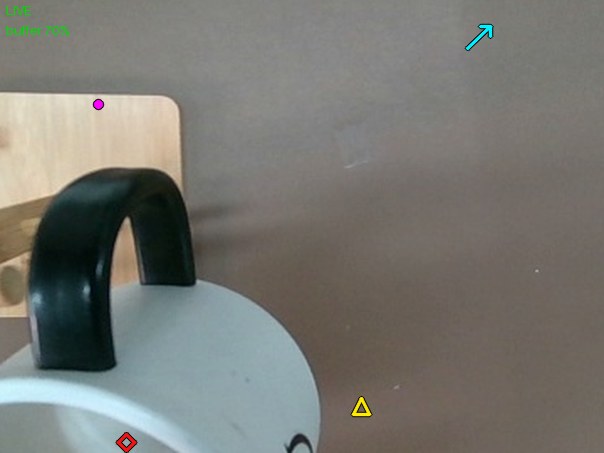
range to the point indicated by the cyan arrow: 478 mm
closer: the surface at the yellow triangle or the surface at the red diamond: the surface at the red diamond
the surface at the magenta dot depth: 469 mm
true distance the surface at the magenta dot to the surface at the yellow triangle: 300 mm
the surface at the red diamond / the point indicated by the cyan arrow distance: 396 mm
